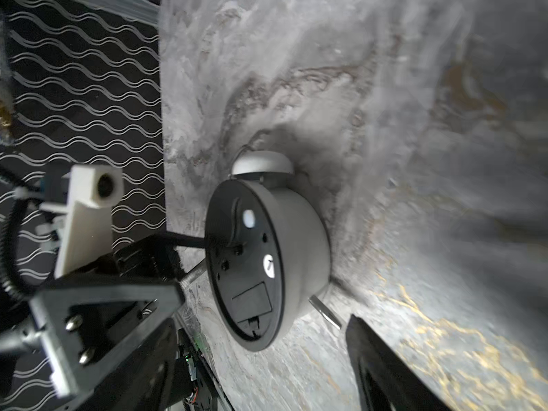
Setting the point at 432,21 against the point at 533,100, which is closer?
the point at 533,100

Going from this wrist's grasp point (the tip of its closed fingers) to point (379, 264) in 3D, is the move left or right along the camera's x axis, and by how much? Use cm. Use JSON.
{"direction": "right", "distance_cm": 6.6}

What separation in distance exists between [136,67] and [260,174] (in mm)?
656

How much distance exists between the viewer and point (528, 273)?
0.306ft

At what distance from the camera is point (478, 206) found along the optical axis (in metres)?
0.104

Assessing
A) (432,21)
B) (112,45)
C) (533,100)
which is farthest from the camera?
(112,45)

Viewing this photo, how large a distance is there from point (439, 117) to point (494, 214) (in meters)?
0.047

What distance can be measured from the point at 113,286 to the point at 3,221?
0.580 m

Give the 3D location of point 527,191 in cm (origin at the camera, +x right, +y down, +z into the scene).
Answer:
(9.7, -0.5, 9.2)

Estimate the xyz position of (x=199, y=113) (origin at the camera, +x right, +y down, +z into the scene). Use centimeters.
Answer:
(-12.2, -14.0, 36.8)

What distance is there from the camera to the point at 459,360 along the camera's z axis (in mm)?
113

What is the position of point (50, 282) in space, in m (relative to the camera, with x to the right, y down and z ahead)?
(-0.145, 0.047, 0.143)

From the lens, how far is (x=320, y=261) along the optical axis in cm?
16.0

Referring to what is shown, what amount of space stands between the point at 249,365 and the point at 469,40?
32.7 centimetres

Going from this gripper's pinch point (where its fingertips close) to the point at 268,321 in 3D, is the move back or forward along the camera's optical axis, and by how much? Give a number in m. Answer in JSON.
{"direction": "forward", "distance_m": 0.051}

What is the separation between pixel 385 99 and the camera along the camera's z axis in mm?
132

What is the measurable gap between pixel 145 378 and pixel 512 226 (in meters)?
0.142

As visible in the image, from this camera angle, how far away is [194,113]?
386mm

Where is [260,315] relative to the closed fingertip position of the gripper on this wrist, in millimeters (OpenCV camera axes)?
(-6, 20, 58)

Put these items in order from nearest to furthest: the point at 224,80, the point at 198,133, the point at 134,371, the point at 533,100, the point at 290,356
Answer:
1. the point at 134,371
2. the point at 533,100
3. the point at 290,356
4. the point at 224,80
5. the point at 198,133

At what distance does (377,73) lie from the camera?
0.135 metres

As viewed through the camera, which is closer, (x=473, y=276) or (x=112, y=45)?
(x=473, y=276)

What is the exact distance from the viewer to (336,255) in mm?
166

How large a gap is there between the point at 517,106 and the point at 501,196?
3.3cm

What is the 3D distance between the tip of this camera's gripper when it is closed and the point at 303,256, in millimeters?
60

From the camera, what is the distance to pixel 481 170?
4.02 inches
